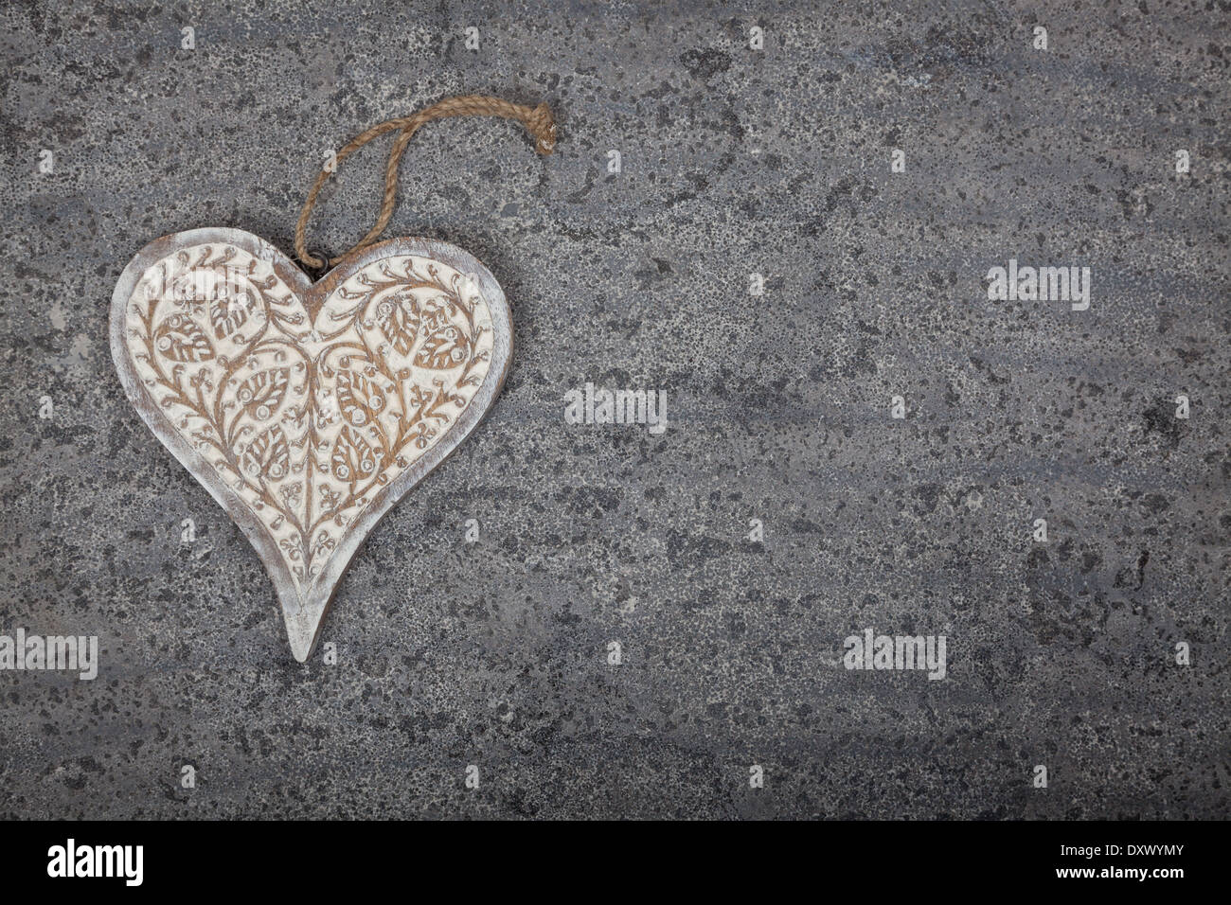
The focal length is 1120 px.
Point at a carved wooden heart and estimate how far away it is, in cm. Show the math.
Pixel: (307, 384)
Edges: (111, 347), (484, 414)
Apparent span = √((484 − 111)² + (414 − 347)²) = 379 px
Real span ≈ 12.2 cm
Depth = focal length × real span / apparent span = 1120 × 12.2 / 379 = 36.1 cm
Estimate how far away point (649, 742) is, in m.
0.375
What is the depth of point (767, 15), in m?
0.368
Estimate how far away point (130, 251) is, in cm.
36.8
